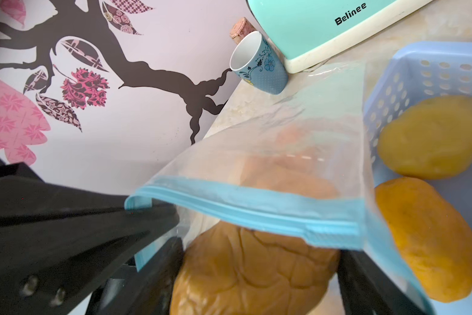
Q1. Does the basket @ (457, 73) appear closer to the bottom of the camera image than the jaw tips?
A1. No.

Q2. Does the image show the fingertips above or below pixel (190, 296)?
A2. In the image, the fingertips are above pixel (190, 296).

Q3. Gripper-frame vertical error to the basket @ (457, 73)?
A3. The up/down move of the end effector in its own frame that lines it up with the basket @ (457, 73) is 1.9 in up.

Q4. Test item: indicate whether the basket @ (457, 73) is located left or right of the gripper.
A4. The basket @ (457, 73) is positioned to the gripper's right.

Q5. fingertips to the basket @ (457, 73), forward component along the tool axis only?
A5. The forward offset of the basket @ (457, 73) from the gripper's fingertips along the gripper's axis is 4.8 in.

